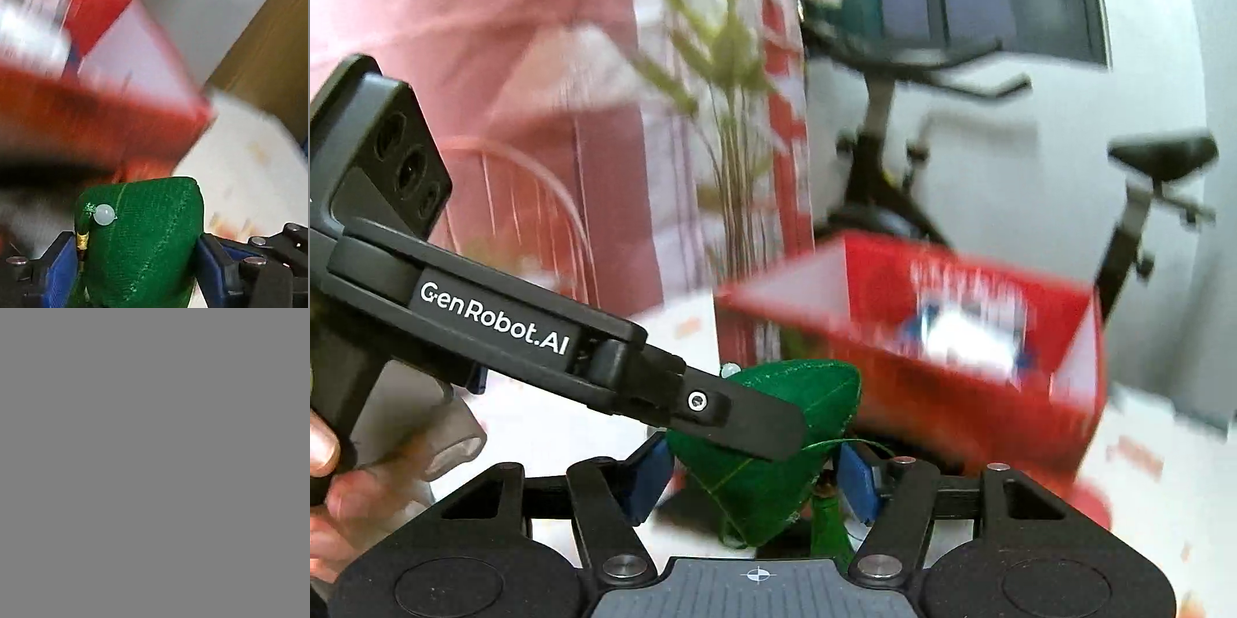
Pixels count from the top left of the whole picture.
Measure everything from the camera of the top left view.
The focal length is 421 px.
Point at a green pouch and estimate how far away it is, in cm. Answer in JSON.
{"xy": [142, 259], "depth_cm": 12.9}
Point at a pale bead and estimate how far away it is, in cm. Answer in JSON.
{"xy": [103, 215], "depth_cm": 13.7}
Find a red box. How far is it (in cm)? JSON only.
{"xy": [7, 35], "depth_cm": 38.6}
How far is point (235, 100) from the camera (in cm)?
79.3
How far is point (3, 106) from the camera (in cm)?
25.4
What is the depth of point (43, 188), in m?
0.286
